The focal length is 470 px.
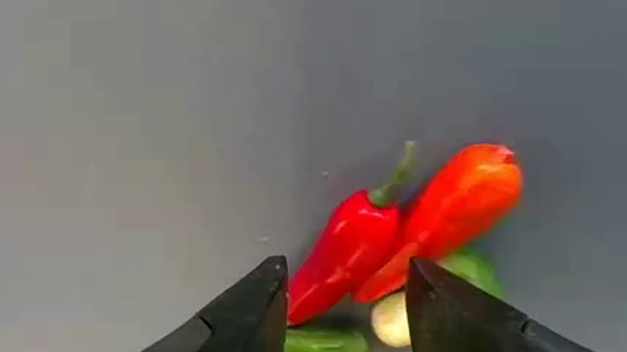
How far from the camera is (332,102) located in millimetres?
104

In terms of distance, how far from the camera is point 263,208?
0.402 feet

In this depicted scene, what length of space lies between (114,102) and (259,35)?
3.8 cm

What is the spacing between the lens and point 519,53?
9.6cm

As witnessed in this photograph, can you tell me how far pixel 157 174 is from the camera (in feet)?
0.391

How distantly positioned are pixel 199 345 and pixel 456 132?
2.85 inches

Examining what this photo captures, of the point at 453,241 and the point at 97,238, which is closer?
the point at 453,241

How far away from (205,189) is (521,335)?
0.081 m

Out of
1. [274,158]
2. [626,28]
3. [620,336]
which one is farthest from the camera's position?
[620,336]

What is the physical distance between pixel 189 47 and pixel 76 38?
0.024 m

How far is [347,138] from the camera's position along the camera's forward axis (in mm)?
109

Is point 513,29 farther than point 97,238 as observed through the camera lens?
No

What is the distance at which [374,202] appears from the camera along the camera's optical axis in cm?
11.4

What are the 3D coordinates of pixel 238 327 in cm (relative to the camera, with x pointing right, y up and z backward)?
(-1.1, -2.2, -6.8)

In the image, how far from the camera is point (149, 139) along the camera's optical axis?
0.113m

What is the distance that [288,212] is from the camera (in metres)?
0.123

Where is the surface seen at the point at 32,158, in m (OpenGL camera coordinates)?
(-0.071, 0.004, -0.119)

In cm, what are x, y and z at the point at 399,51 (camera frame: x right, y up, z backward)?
(1.7, 2.5, -9.7)

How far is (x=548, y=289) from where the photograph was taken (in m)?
0.133

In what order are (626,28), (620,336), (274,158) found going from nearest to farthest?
(626,28)
(274,158)
(620,336)

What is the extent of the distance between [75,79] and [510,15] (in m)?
0.092

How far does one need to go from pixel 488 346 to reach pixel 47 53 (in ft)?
0.340

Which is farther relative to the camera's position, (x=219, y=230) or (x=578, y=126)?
(x=219, y=230)
